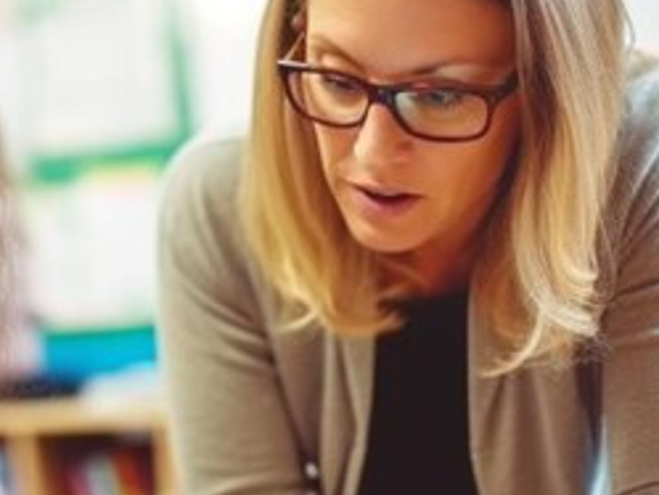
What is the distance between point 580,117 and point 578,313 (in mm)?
96

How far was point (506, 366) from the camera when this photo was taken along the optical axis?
0.71m

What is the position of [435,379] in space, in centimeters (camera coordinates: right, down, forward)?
(5, 7, 76)

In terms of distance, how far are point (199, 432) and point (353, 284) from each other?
0.19 meters

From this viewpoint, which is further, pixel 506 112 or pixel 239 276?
pixel 239 276

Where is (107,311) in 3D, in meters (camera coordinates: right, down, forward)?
(-0.22, 0.06, 1.43)

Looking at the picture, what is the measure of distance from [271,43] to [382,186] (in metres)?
0.10

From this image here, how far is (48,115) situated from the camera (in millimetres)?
1434

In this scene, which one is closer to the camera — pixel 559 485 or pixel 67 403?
pixel 559 485

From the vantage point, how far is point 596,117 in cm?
73

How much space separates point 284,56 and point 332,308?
15cm

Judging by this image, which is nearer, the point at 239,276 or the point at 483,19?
the point at 483,19

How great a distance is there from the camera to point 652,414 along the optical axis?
0.77m

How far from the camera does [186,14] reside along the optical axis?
1670 millimetres

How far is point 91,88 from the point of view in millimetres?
1582

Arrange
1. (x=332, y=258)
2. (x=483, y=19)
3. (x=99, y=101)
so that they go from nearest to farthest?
(x=483, y=19)
(x=332, y=258)
(x=99, y=101)

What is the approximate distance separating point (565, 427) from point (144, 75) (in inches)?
46.8

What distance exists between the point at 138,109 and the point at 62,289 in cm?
69

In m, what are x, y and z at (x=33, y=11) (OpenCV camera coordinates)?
(-0.27, -0.22, 1.33)

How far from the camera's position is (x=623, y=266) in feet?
2.60

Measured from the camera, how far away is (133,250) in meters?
1.35

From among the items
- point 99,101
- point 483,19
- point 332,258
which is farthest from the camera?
point 99,101

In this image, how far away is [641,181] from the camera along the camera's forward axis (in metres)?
0.80
